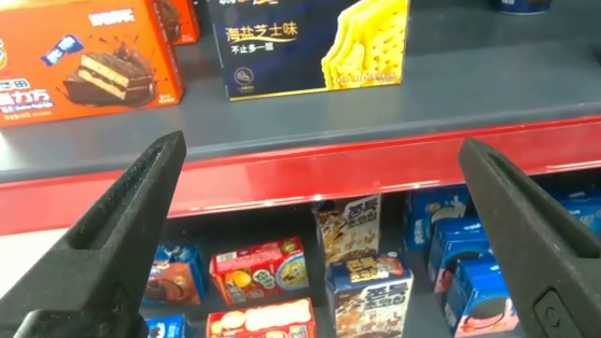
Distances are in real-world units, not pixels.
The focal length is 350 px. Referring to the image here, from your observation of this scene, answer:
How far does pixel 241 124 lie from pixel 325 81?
8.9cm

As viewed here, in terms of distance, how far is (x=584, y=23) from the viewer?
1.397 feet

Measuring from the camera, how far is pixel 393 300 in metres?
0.495

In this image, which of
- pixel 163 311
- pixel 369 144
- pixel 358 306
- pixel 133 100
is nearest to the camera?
pixel 369 144

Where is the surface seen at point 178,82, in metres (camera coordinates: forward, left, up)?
(0.329, 0.116, 0.083)

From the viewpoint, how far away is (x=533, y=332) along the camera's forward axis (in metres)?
0.086

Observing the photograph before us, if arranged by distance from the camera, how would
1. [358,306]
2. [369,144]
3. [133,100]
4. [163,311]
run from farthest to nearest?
1. [163,311]
2. [358,306]
3. [133,100]
4. [369,144]

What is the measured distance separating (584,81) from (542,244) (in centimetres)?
32.0

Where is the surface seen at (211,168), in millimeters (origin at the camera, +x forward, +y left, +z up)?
(263, 67, 1)

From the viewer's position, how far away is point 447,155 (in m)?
0.273

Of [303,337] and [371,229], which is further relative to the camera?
[371,229]

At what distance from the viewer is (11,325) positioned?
0.200 ft

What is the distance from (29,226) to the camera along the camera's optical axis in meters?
0.275

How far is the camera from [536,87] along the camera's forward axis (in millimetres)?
310

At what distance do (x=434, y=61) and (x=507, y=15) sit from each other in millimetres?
188

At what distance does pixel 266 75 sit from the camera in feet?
1.023

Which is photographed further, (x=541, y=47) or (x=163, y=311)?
(x=163, y=311)

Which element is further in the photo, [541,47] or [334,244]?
[334,244]

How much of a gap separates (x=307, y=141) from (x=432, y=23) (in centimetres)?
30.4

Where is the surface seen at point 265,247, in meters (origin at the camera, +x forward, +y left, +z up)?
(0.616, 0.062, -0.137)

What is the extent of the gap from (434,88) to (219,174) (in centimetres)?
20.7

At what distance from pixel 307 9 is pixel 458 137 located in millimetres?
156

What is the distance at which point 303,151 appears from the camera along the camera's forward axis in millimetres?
265
